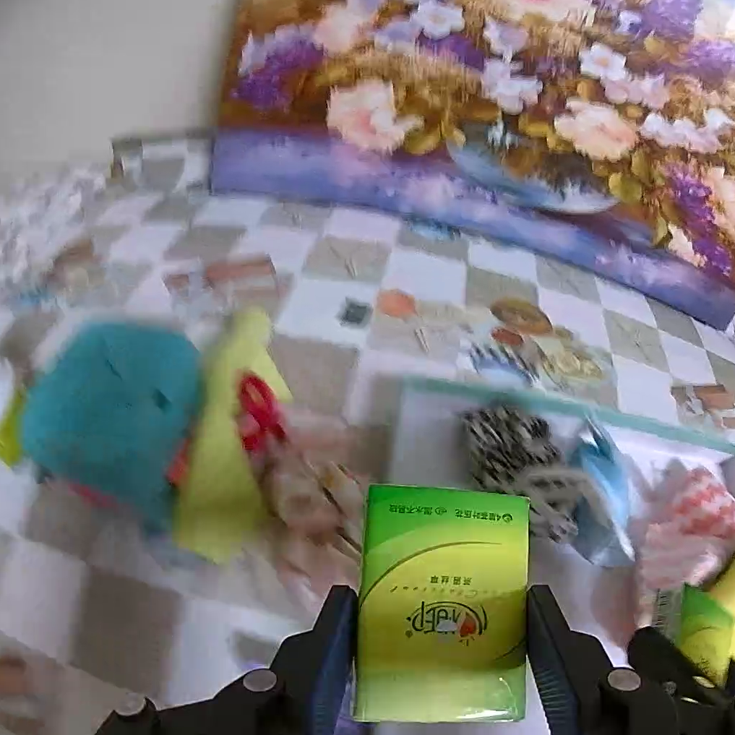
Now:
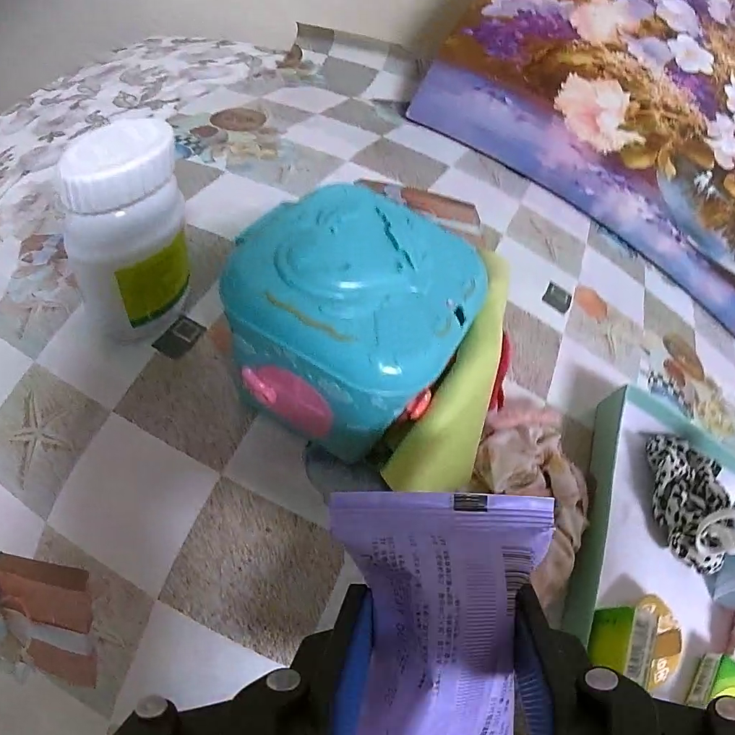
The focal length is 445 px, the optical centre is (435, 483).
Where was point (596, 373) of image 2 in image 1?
[402, 372]
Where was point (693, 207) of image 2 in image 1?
[497, 164]
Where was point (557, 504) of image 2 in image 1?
[343, 517]
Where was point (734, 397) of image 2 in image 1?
[599, 338]
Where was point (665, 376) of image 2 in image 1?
[495, 346]
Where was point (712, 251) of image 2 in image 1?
[535, 198]
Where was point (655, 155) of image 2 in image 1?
[438, 130]
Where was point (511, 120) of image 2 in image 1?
[297, 158]
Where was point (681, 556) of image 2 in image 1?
hidden
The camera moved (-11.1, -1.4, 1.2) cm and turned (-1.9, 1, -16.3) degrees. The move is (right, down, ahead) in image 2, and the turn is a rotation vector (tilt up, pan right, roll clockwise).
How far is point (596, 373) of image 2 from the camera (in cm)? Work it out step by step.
Match in image 1: (402, 372)
Lens distortion: too large to triangulate
Estimated depth: about 27.5 cm
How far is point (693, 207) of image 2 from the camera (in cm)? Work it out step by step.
Match in image 1: (497, 164)
Lens distortion: too large to triangulate
Estimated depth: about 30.3 cm
